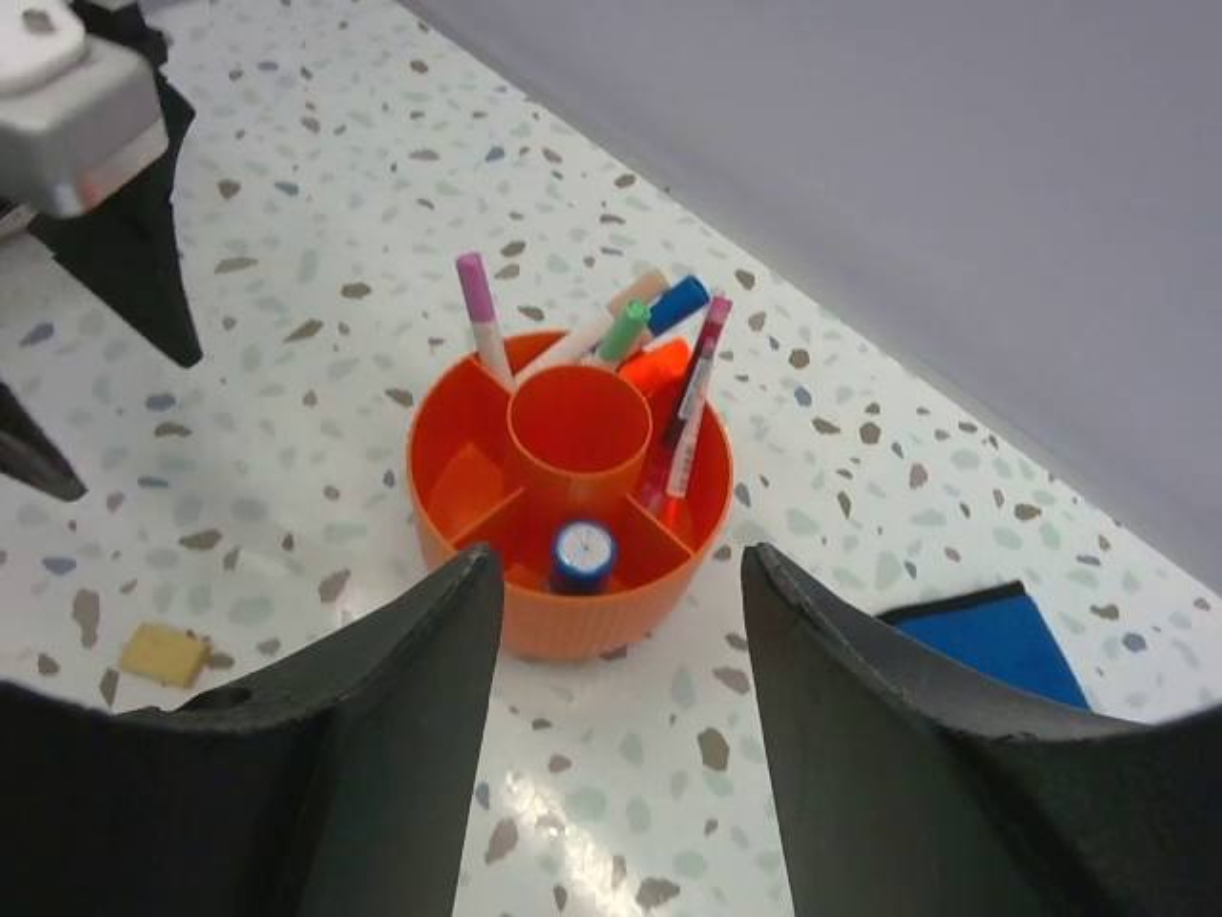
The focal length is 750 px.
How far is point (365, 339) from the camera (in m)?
0.472
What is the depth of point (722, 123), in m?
0.567
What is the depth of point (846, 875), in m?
0.081
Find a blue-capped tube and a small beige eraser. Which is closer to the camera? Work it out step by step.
Blue-capped tube: at (583, 554), depth ≈ 31.7 cm
Small beige eraser: at (163, 654), depth ≈ 35.1 cm
Comparison: 31.7 < 35.1
Closer to the camera: blue-capped tube
